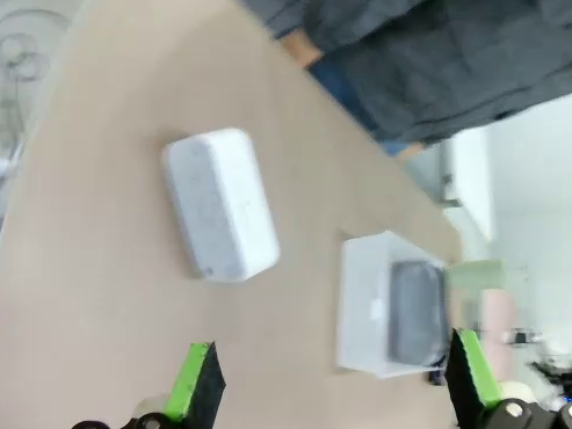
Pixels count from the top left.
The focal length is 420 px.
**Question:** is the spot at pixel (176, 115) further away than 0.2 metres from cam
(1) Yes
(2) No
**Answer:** 1

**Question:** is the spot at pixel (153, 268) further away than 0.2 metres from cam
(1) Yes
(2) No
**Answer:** 1

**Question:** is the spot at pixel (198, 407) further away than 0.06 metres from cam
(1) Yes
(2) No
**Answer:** 1

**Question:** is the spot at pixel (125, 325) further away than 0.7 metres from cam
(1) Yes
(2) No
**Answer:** 2

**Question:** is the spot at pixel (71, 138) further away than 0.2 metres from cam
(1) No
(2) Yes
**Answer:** 2

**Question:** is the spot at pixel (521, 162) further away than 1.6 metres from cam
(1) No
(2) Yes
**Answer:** 2

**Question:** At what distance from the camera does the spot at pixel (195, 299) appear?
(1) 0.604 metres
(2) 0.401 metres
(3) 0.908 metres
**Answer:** 2

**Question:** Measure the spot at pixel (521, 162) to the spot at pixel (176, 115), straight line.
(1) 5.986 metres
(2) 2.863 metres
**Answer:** 2

